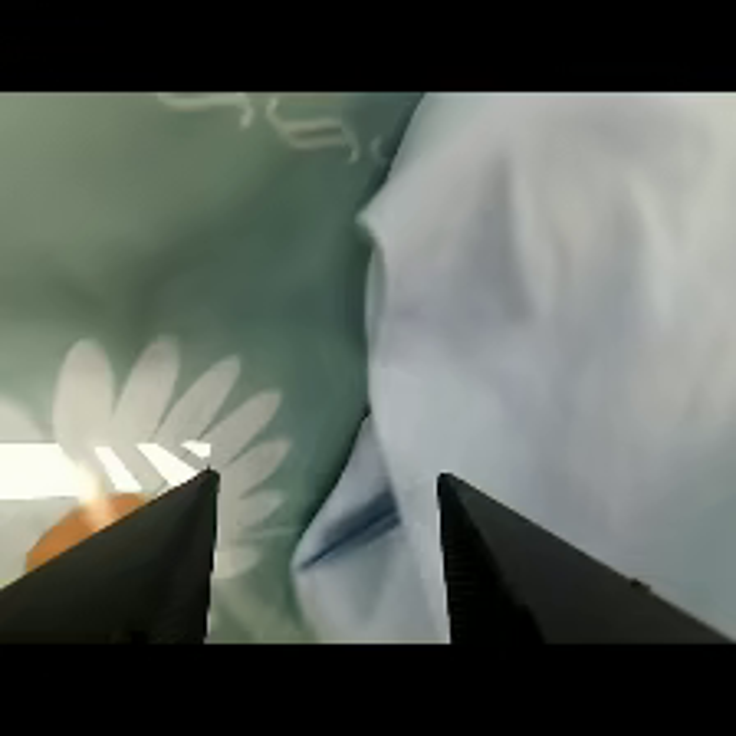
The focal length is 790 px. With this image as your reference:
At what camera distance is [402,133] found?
0.211 metres

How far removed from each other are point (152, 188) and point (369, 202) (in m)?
0.065

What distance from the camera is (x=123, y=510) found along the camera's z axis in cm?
20.4

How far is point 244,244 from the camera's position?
193 mm

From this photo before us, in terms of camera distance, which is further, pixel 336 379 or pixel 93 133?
pixel 336 379

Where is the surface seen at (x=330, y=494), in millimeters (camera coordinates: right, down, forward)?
(-4, 38, 262)

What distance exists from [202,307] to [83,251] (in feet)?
0.113

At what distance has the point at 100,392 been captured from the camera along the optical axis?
0.184 m

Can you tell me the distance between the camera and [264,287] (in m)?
0.203

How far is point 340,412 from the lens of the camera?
0.807 feet

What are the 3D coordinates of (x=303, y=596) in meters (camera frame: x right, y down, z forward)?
(-0.014, 0.076, 0.279)

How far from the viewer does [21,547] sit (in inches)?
7.35

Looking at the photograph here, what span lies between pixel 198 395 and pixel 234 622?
9.3 cm

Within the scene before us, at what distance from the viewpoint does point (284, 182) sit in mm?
192

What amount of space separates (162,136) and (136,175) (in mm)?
10

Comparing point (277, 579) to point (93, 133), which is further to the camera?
point (277, 579)

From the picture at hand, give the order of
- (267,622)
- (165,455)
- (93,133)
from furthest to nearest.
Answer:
(267,622) → (165,455) → (93,133)

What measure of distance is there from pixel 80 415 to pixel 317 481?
9.2 cm

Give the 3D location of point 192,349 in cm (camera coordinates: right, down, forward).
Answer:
(-3.7, -0.8, 19.6)

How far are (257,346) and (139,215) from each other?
0.052 meters

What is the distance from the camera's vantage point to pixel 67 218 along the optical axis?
0.161 metres

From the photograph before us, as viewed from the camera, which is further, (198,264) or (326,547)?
(326,547)

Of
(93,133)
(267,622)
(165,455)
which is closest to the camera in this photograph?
(93,133)
